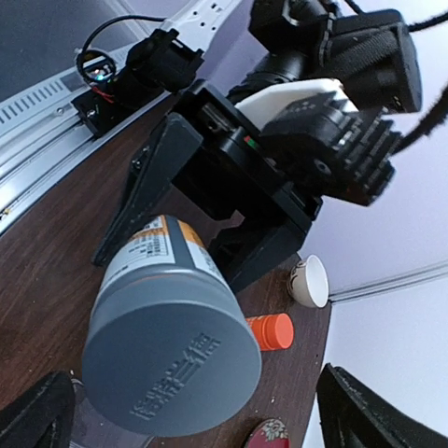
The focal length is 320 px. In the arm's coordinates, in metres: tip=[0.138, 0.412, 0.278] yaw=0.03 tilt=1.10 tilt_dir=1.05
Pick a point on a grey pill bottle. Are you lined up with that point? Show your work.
Grey pill bottle: pixel (173, 357)
Spot straight below the gripper: (196, 391)
Gap right in the image: about -0.021 m
Gap up in the image: about 0.012 m
Image right, in the arm's axes = (cos(yaw), sin(yaw)) = (cos(0.03), sin(0.03)) = (1.000, 0.030)
Image up, in the arm's axes = (-sin(yaw), cos(yaw)) = (-0.030, 1.000)
Move = gap right * image right + gap up * image up = -0.021 * (1.000, 0.030) + 0.012 * (-0.030, 1.000) = (-0.021, 0.011) m
Goal = tip + move = (0.138, 0.412) + (-0.021, 0.011) = (0.117, 0.423) m
Length of the move = sqrt((-0.021)^2 + 0.011^2) = 0.024 m
Lined up (within 0.02 m)? 0.024 >= 0.02, so no
